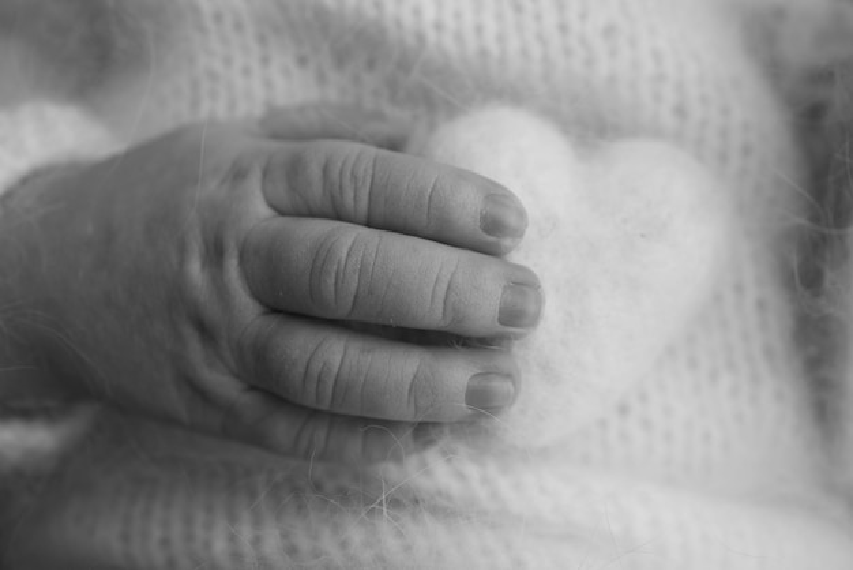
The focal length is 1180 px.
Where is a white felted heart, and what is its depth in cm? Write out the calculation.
Position in the image: (594, 258)
Edges: (548, 122), (613, 402)
Apparent size = sqrt((613 - 548)^2 + (402 - 122)^2) = 287 px
Physical size ≈ 3.0 cm
Distance from the camera = focal length * physical size / apparent size = 1180 * 3.0 / 287 = 12.3 cm
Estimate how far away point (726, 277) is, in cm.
13.2
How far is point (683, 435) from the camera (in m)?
0.13
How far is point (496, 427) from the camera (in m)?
0.12
